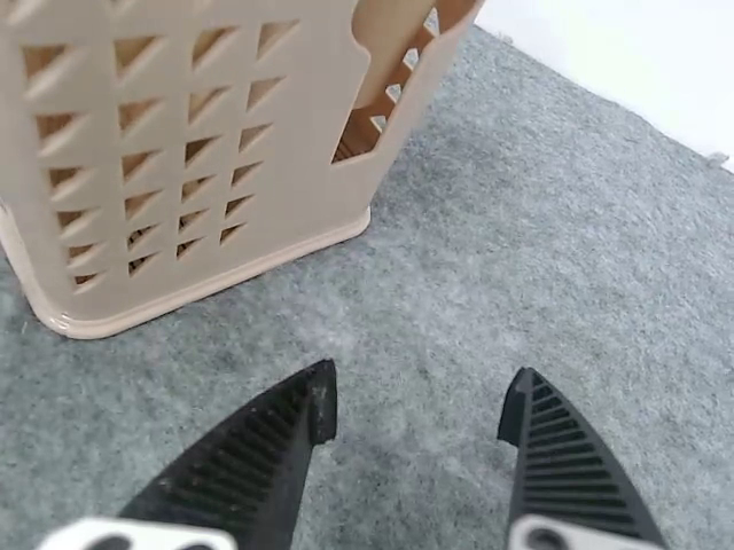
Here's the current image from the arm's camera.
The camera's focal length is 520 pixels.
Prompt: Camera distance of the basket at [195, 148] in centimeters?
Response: The camera is 14.4 cm from the basket at [195, 148].

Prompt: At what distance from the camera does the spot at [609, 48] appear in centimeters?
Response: Around 35.6 cm.

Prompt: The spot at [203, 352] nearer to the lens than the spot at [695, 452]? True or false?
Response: True.

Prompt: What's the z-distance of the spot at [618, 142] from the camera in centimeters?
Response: I'd say 32.4 cm.

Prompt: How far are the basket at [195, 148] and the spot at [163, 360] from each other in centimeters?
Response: I get 8.1 cm.

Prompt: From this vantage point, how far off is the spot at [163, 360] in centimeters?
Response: That's 18.6 cm.

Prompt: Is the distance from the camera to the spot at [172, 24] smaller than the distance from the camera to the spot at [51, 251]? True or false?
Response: True.

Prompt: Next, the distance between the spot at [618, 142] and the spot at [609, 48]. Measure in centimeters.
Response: It comes to 8.0 cm.

